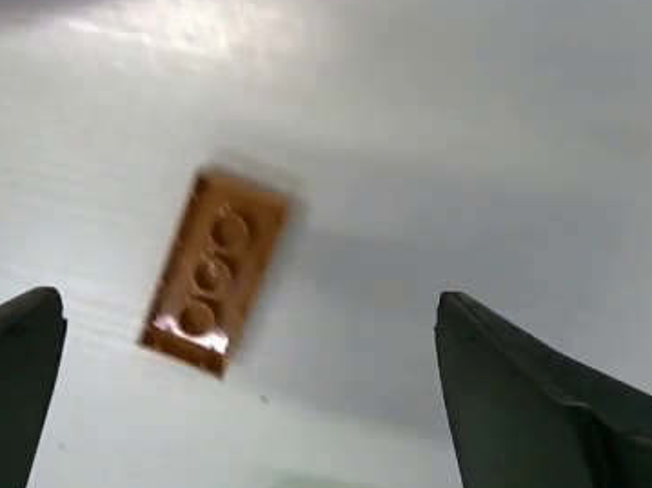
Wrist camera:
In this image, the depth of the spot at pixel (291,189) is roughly 229 mm.
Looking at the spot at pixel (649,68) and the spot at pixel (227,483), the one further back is the spot at pixel (227,483).
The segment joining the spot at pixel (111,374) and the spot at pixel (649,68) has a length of 201 mm.
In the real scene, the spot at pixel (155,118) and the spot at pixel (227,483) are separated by 133 mm, point to point.
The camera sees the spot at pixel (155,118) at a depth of 225 mm.
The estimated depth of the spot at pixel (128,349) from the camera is 247 mm.
